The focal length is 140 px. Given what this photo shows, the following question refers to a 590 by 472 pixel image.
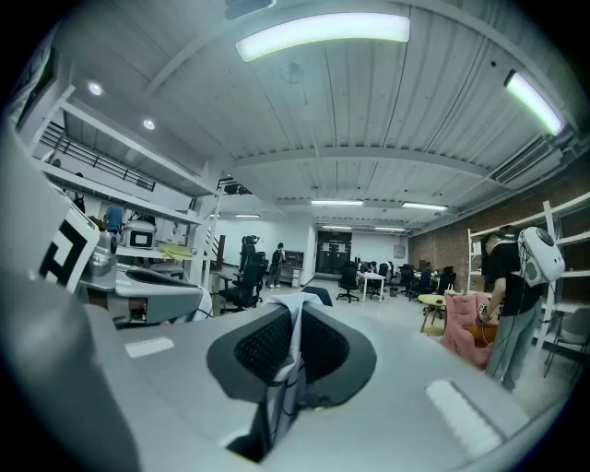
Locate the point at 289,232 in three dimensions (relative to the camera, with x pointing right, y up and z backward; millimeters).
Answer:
(-319, -6, -5181)

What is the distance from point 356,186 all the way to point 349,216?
2.18m

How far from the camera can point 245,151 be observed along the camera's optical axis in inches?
87.75

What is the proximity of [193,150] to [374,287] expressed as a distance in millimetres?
5721

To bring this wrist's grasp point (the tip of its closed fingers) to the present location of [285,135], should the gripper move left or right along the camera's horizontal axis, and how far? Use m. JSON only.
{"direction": "left", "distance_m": 0.191}

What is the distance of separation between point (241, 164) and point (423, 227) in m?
6.32

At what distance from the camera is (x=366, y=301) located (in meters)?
3.51

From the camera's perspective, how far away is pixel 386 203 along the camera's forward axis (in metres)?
3.48

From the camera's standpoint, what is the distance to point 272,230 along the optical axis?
17.548 ft

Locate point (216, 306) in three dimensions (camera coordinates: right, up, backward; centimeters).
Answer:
(-148.9, -134.0, -213.2)

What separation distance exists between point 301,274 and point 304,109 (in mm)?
4608

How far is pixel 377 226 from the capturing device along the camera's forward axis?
4954mm

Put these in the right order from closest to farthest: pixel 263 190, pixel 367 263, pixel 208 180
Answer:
pixel 208 180, pixel 263 190, pixel 367 263

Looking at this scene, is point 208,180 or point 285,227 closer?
point 208,180

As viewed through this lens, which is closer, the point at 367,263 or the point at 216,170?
the point at 216,170

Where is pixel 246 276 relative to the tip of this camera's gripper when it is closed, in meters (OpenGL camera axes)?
(-0.756, -0.588, -1.822)

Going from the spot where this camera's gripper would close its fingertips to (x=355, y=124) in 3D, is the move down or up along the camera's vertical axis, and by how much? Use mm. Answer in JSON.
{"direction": "up", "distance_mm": 1474}

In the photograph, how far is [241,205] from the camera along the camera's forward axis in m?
5.04

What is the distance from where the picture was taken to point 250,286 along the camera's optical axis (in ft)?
6.38

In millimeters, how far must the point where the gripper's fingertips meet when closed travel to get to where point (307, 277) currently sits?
5319

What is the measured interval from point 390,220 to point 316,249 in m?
3.18

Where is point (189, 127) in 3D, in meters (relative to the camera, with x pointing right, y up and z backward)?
(-1.636, 1.577, -1.463)

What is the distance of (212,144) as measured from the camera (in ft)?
6.26

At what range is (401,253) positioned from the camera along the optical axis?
478.7 cm

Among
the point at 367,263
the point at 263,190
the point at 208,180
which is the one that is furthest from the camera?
the point at 367,263

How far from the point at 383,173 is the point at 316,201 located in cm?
156.2

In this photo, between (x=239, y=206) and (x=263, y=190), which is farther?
(x=239, y=206)
